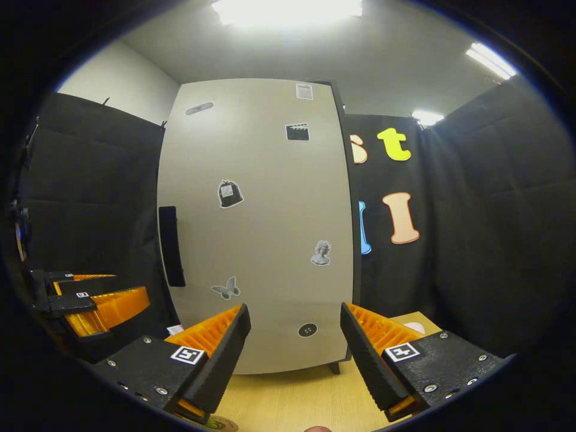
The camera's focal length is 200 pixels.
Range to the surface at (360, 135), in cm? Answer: The depth is 108.1 cm.
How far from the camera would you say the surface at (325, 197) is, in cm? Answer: It's about 33.1 cm away.
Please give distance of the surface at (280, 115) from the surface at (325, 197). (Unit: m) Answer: 0.198 m or so.
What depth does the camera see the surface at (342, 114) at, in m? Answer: Roughly 0.357 m from the viewpoint.
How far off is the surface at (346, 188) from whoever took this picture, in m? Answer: Close to 0.344 m.
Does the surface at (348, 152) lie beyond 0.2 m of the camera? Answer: yep
